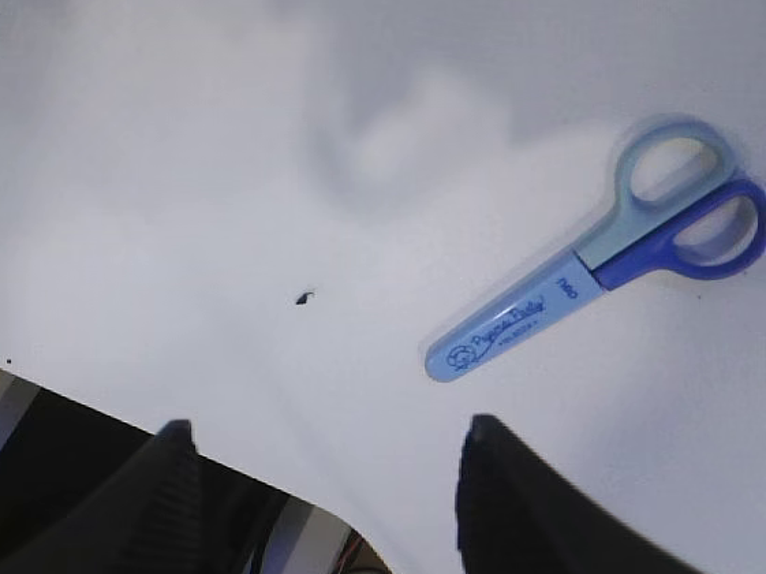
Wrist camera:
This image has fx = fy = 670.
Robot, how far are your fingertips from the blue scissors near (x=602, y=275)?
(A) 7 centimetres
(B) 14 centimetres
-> (B)
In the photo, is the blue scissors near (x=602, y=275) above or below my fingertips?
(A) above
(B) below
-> (A)
